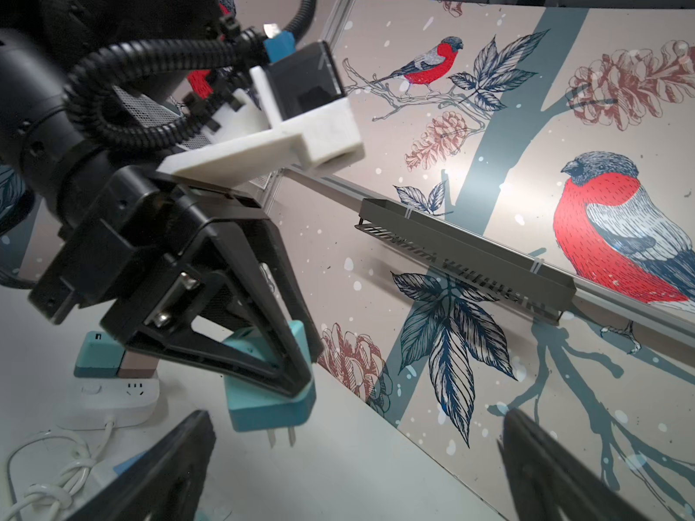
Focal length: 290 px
Query: In this image, how far are the gripper's fingertips from the blue USB block at (102, 351), in metres?
Result: 0.408 metres
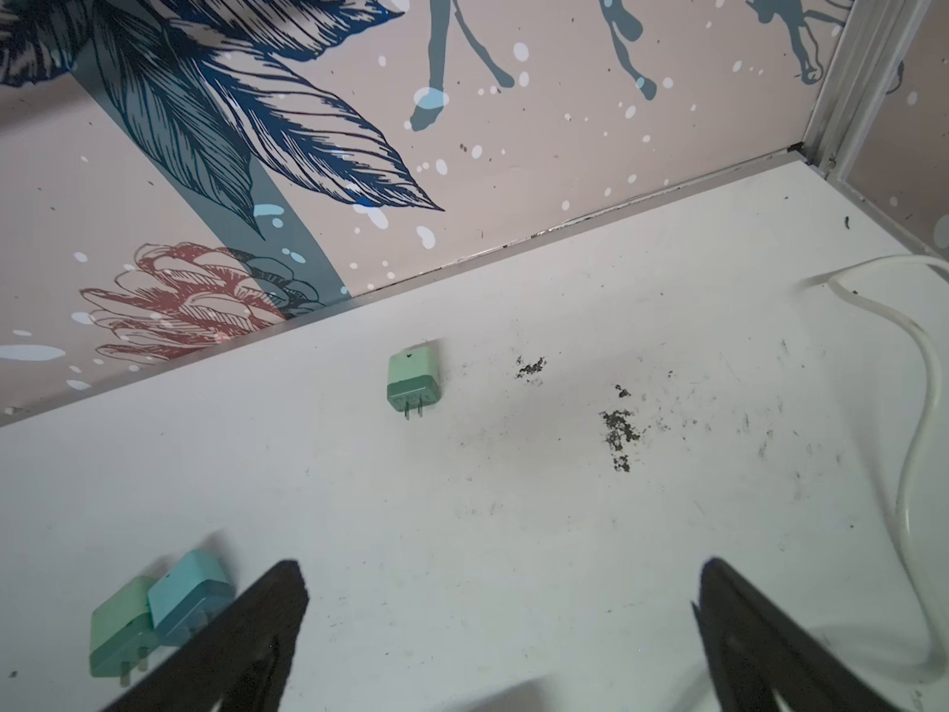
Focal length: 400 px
Query: In this image, how far are the gripper's fingertips from the blue plug at (191, 594), in metres?
Result: 0.311 metres
